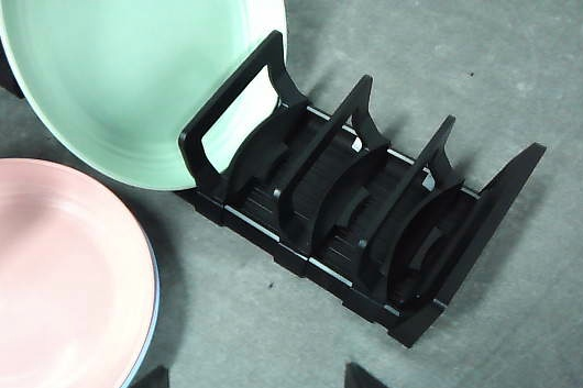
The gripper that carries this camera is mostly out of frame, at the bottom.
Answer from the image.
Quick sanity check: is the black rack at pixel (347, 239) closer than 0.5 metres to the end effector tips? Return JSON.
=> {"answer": true}
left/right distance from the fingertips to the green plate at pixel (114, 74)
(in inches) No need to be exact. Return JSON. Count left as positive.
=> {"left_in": 3}
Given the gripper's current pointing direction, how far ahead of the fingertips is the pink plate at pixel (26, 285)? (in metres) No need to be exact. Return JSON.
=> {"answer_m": 0.21}
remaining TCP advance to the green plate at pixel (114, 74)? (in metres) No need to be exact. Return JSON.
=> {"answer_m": 0.23}
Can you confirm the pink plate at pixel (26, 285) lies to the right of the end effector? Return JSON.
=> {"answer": false}
